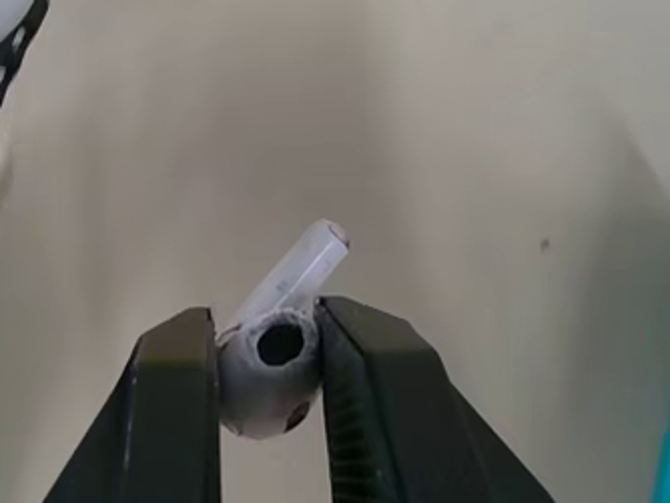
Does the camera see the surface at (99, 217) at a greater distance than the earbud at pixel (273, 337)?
Yes
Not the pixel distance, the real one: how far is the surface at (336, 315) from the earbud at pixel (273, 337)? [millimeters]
9 millimeters
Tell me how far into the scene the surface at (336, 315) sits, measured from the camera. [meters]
0.093 meters
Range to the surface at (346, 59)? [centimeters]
26.8 centimeters
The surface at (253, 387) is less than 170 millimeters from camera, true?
Yes
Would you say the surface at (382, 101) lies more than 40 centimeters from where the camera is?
No
